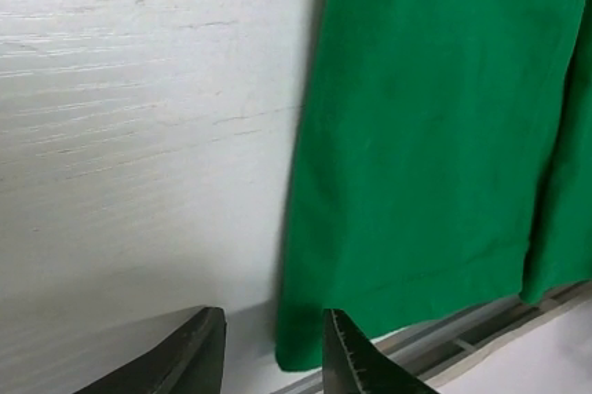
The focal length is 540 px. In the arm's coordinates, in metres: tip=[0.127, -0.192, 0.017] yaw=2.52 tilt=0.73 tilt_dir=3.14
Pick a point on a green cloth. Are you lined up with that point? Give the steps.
Green cloth: pixel (500, 87)
Going straight down, the gripper lands at: (251, 303)
Gap right in the picture ~ 0.096 m
Gap up in the picture ~ 0.052 m
Picture right, in the arm's axes = (cos(yaw), sin(yaw)) = (cos(2.52), sin(2.52)) = (-0.813, 0.582)
Picture up, in the arm's axes = (-sin(yaw), cos(yaw)) = (-0.582, -0.813)
Move = gap right * picture right + gap up * picture up = 0.096 * (-0.813, 0.582) + 0.052 * (-0.582, -0.813) = (-0.108, 0.014) m
New position = tip + move = (0.127, -0.192) + (-0.108, 0.014) = (0.019, -0.178) m
Distance to move = sqrt((-0.108)**2 + 0.014**2) = 0.109 m
Lined up (within 0.02 m)? 0.109 >= 0.02, so no
